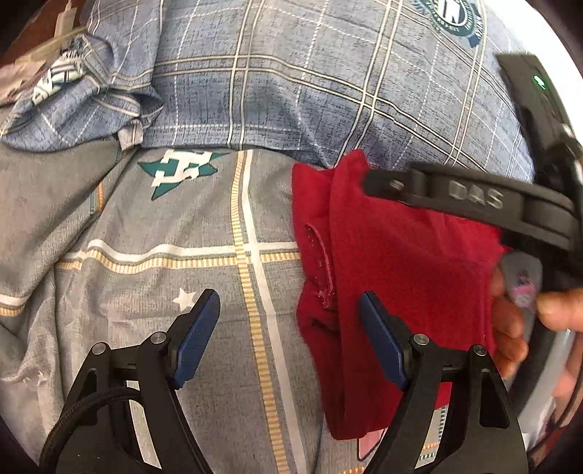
Seen from the camera, pixel 352,413 lies at a depth of 3.4 inches.
From the viewpoint of this photo, pixel 347,98 is 8.1 inches away.
From pixel 172,137 to pixel 347,98 it is 8.3 inches.
The camera depth at pixel 229,391 is 4.0 inches.
Pixel 172,137 lies at roughly 9.0 inches from the camera.
From pixel 266,429 to pixel 352,413 it is 1.9 inches.
